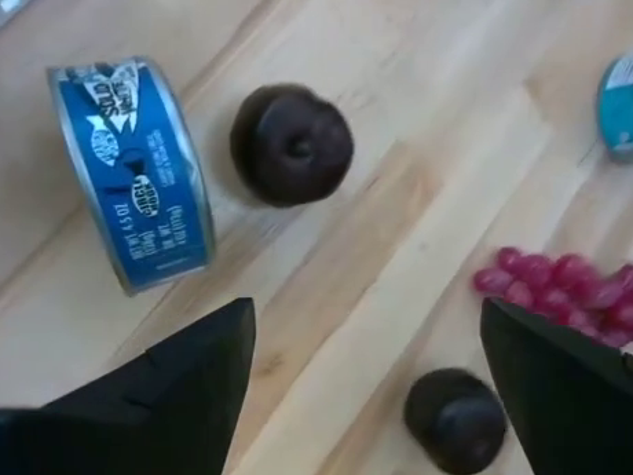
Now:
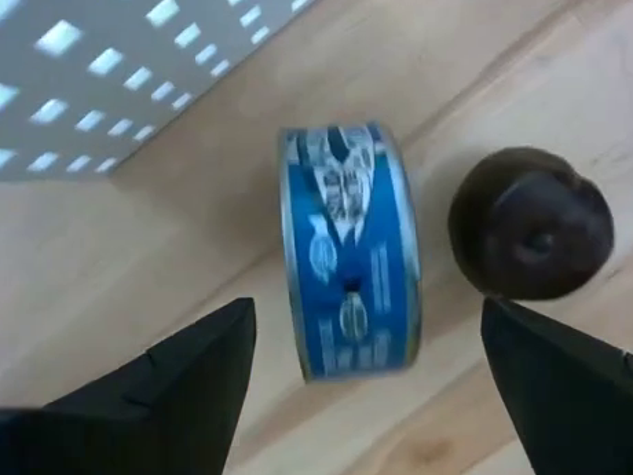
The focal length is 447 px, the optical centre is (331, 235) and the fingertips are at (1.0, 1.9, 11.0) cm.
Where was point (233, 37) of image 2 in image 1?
out of view
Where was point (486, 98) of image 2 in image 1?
[243, 54]
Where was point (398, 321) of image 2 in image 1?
[187, 200]
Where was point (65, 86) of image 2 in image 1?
out of view
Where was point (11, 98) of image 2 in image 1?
out of view
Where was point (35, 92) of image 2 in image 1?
out of view
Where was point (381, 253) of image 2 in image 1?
[157, 138]
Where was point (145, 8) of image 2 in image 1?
out of view
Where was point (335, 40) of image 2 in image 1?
[92, 11]
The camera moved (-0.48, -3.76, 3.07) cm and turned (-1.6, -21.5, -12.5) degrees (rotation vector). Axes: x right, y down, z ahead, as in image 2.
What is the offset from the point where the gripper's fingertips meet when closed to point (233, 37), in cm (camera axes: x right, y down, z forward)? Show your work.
Match in image 1: out of view, so can't triangulate
Estimated depth ~ 15.8 cm
Right of the camera = (x - centre x) * depth / focal length = (233 - 331) * 15.8 / 447 = -3.5 cm
Down from the camera = (y - centre y) * depth / focal length = (37 - 235) * 15.8 / 447 = -7.0 cm
Offset = (right, down, depth) - fingertips = (-3.5, -7.0, 15.8) - (1.0, 1.9, 11.0) = (-4.5, -8.9, 4.8) cm
Between the fingers? no
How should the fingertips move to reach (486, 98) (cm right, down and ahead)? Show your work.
Match in image 1: (243, 54)
Lens distortion: small
Without the rotation = (243, 54) rotated by (1.6, 21.5, 12.5) degrees = (456, 40)
Parallax in y = 40 - 98 = -58 px
Pixels from centre = 40 - 235 = -195 px
Depth = (focal length * move down - pixels from centre * move ahead) / parallax = (447 * (-3.76) - (-195) * 3.07) / (-58) = (-1680.72 - (-598.65)) / (-58) = -1082.07 / (-58) = 18.7 cm
Right of the camera = (x - centre x) * depth / focal length = (486 - 331) * 18.7 / 447 = 6.5 cm
Down from the camera = (y - centre y) * depth / focal length = (98 - 235) * 18.7 / 447 = -5.7 cm
Offset = (right, down, depth) - fingertips = (6.5, -5.7, 18.7) - (1.0, 1.9, 11.0) = (5.5, -7.6, 7.7) cm
Between the fingers? no
